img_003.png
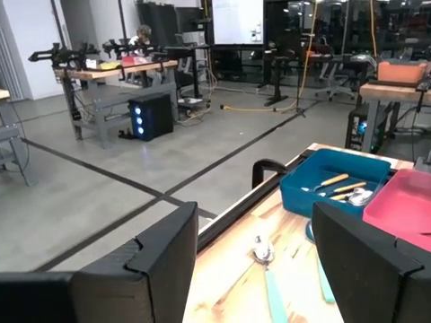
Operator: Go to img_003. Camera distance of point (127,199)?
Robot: 2.35 metres
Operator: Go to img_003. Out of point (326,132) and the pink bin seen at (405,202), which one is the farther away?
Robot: point (326,132)
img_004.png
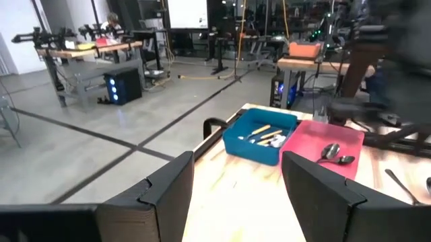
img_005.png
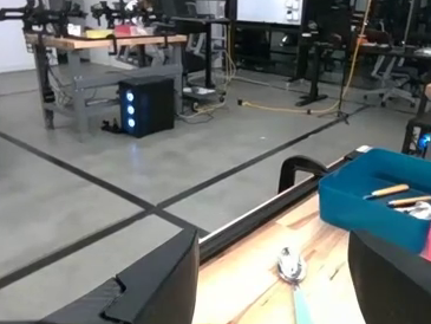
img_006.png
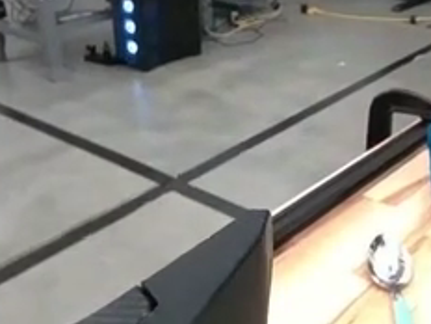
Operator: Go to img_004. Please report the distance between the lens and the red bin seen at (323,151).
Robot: 0.66 metres
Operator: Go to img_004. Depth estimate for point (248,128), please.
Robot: 0.83 metres
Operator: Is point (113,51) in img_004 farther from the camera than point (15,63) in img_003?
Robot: no
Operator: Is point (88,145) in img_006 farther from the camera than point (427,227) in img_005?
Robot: yes
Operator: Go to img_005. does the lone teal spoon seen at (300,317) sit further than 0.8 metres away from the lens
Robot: no
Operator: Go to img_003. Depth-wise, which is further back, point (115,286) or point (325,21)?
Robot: point (325,21)
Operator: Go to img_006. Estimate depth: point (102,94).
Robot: 3.25 metres
